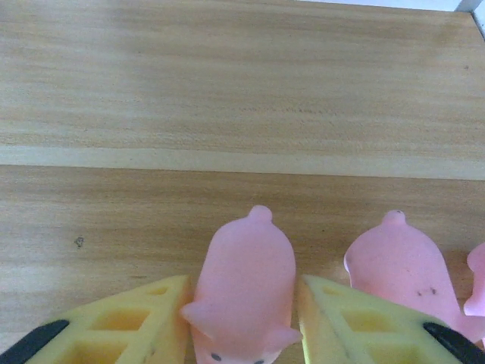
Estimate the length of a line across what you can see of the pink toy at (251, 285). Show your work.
True size ≈ 2.7 cm
Opposite edges: (195, 290), (294, 282)
Size in the image = √((294 - 195)² + (290 - 282)²) = 99 px
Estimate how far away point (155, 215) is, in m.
0.115
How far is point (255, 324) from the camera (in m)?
0.071
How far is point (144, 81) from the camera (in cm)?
14.3
